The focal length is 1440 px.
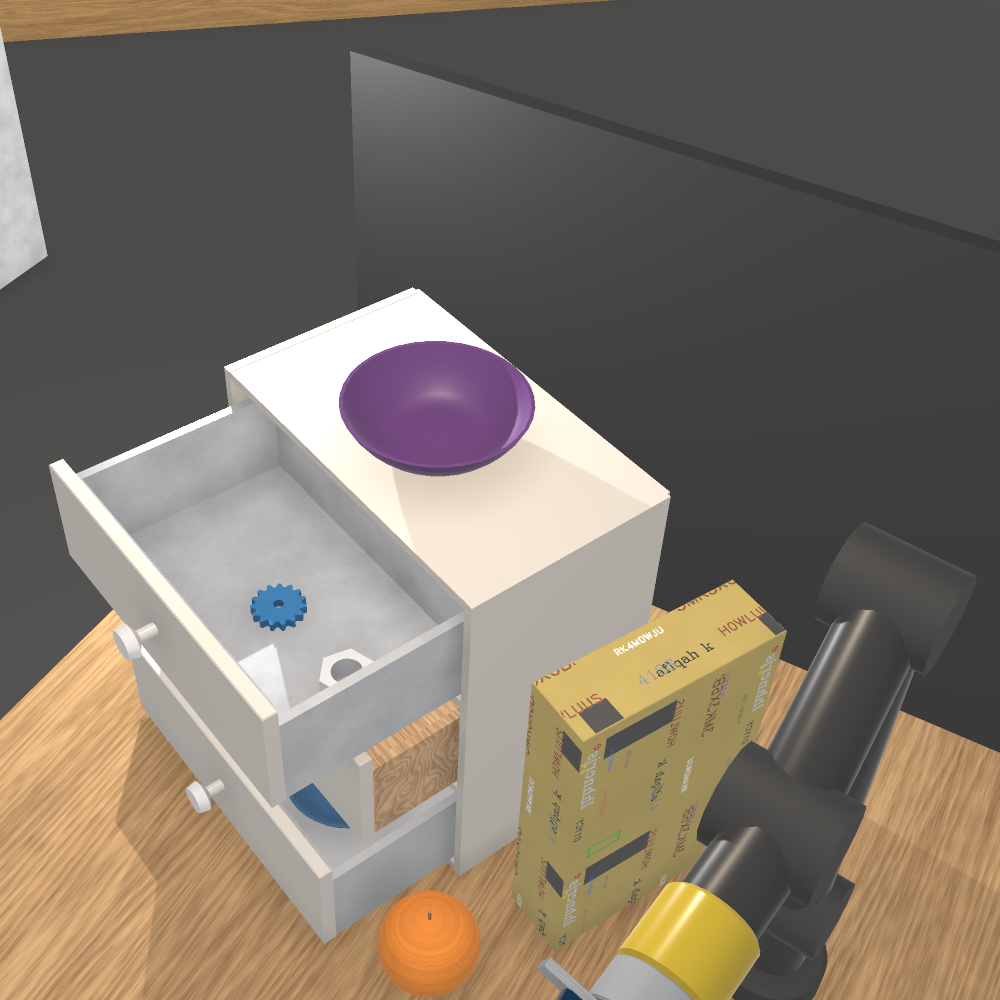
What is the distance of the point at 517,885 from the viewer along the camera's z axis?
3.986 ft

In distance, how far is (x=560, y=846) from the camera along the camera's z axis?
1104mm

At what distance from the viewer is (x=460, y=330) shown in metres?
1.238

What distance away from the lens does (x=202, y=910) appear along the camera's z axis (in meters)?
1.214

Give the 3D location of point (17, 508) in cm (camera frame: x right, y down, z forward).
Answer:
(-87.5, 1.5, 260.9)

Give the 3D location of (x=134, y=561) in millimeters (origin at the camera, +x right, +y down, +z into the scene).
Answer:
(-264, 44, 1040)

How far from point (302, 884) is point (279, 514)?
0.306 m

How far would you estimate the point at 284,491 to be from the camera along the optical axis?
4.078 ft

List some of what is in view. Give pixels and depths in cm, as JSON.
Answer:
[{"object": "box", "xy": [636, 757], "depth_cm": 106.4}]

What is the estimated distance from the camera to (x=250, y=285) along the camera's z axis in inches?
123.26

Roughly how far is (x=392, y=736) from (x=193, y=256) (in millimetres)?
2212

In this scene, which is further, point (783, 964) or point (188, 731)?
point (188, 731)

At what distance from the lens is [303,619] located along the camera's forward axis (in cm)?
113.9

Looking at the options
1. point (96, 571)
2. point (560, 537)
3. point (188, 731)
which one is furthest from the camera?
point (188, 731)

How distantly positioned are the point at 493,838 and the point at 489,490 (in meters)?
0.338

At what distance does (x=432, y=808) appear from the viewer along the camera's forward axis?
3.900ft

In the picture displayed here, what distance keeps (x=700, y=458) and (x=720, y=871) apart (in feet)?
2.743

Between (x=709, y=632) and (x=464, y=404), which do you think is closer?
(x=709, y=632)
